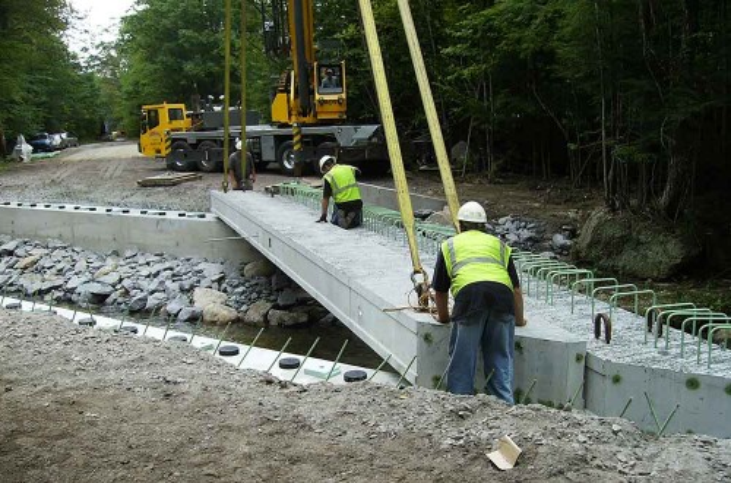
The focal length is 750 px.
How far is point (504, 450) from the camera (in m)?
3.730
